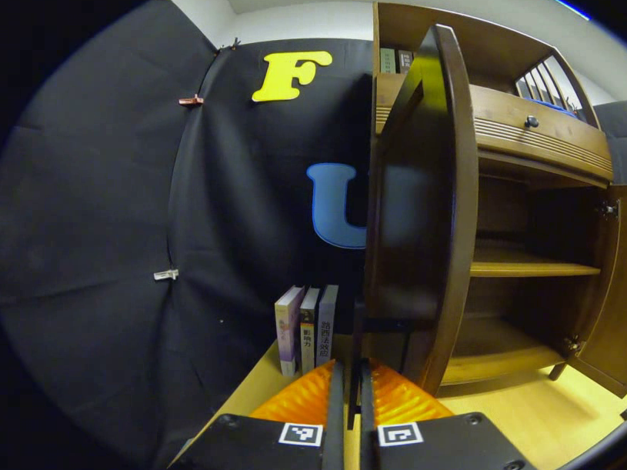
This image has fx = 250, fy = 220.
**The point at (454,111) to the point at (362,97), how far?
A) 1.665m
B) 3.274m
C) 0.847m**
C

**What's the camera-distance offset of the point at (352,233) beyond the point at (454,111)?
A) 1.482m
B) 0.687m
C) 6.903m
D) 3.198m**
B

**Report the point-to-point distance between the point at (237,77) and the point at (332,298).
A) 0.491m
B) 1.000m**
B

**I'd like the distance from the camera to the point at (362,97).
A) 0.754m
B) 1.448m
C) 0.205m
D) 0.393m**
A

